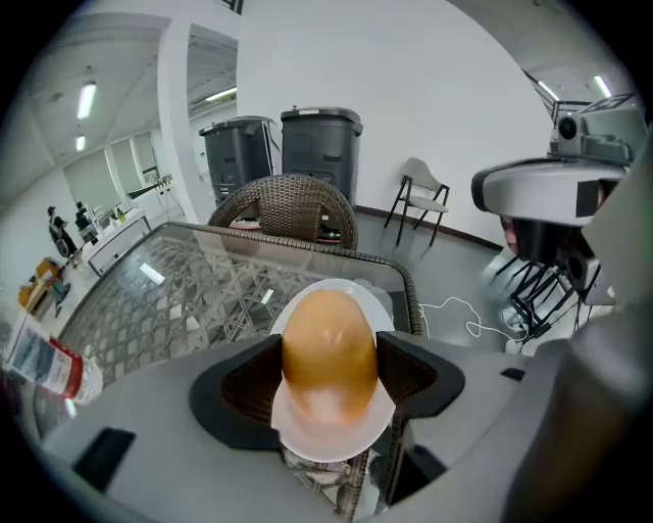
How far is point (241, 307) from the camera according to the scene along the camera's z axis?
180 mm

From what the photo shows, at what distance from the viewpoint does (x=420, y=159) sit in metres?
1.254

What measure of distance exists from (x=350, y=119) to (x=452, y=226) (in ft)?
5.354

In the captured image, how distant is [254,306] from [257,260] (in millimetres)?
83

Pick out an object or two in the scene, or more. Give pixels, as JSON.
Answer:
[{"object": "food", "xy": [329, 352]}]

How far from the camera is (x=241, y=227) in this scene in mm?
1417

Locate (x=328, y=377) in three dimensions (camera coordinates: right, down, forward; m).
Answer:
(0.000, 0.057, 0.065)

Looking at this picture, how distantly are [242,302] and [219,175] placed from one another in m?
1.526

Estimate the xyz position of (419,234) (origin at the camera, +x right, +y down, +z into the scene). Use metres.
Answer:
(1.017, -0.299, 1.551)

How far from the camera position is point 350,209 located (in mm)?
481

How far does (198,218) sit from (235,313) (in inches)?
75.53

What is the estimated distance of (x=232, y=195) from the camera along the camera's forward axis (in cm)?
51.7

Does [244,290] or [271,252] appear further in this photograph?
[271,252]

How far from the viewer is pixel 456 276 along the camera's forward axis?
1.102 meters

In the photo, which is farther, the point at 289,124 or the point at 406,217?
the point at 406,217

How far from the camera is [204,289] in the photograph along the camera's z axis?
0.192m

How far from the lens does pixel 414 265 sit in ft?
3.920

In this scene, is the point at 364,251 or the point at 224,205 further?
the point at 364,251
